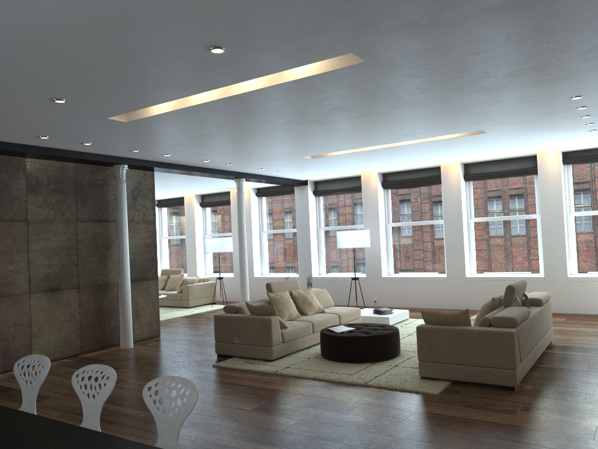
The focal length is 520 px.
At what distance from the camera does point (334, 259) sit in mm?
12552

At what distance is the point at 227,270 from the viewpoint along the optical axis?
14440 millimetres

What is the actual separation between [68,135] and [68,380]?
2997 millimetres

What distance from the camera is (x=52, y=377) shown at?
647 cm

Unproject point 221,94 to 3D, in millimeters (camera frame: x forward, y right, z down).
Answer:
(5081, -759, -1275)

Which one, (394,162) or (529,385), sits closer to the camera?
(529,385)

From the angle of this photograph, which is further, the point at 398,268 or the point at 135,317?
the point at 398,268

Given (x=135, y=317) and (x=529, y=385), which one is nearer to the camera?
(x=529, y=385)

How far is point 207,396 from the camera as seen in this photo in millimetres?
5391

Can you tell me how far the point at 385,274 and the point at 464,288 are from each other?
183cm

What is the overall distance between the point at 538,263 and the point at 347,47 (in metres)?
7.80

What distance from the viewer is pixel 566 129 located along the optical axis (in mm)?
7514

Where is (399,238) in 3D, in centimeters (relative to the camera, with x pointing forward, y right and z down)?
(1162, 225, 31)

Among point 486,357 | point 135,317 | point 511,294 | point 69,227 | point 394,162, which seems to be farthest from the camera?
point 394,162

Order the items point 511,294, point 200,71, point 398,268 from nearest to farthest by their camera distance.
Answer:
point 200,71, point 511,294, point 398,268

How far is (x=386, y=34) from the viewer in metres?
3.65

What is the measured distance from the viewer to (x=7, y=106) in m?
5.00

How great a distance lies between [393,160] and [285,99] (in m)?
4.97

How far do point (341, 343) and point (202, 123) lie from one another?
3169 millimetres

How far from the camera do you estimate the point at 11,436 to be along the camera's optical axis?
2400mm

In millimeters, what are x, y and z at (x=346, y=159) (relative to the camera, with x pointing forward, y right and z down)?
(9388, 852, -1180)

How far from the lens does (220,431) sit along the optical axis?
435 cm

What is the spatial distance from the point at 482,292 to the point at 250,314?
5.39 metres
